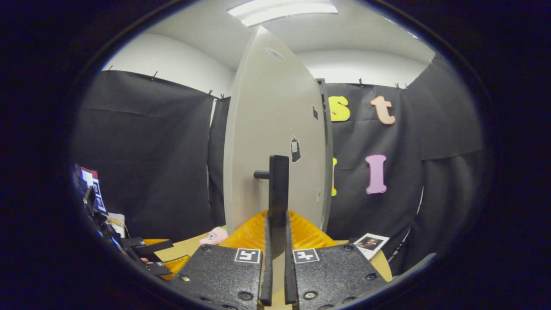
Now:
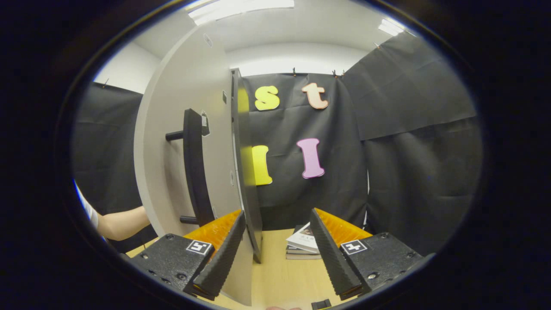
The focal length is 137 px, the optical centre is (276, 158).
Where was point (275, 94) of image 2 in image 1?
[345, 105]
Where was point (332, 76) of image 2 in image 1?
[396, 89]
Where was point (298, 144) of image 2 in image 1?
[367, 159]
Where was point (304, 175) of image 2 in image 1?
[368, 190]
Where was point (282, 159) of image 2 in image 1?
[348, 173]
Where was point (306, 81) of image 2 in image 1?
[373, 93]
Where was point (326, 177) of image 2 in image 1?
[386, 194]
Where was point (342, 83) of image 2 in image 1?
[405, 98]
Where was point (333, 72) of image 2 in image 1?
[396, 85]
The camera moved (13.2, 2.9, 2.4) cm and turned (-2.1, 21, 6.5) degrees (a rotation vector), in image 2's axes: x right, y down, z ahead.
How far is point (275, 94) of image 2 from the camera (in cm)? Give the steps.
In image 1: (345, 105)
Lens distortion: too large to triangulate
Depth ≈ 93.5 cm
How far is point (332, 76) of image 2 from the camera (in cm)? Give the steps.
In image 1: (396, 89)
Lens distortion: too large to triangulate
Depth ≈ 88.5 cm
